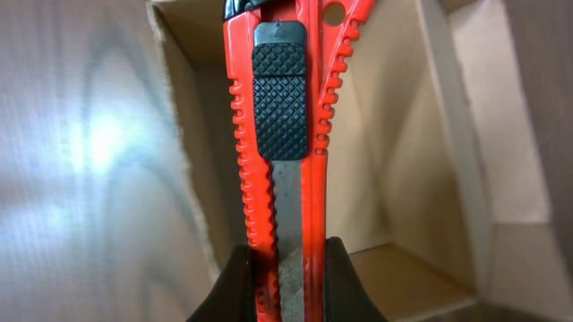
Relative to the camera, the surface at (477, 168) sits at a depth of 263 millimeters.
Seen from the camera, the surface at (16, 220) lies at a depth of 224 millimeters.
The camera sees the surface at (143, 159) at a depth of 235 millimeters.
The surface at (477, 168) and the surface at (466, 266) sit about 126 millimeters from each other.
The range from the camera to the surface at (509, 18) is 267 millimeters.
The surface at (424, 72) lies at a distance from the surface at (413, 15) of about 32 millimeters.
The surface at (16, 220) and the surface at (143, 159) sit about 107 millimeters from each other.
